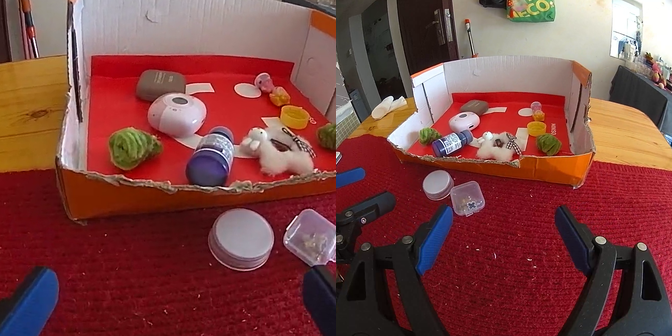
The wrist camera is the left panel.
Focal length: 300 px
For the pink round case at [177, 109], is its width over 2cm? (Y/N)

Y

How much distance lies between the round white tin at [241, 238] and the pink round case at [177, 109], point to point? Give it in centimeters.

roughly 11.4cm

Tell which is farther away: the pink round case at [177, 109] or the purple bottle at [210, 158].

the pink round case

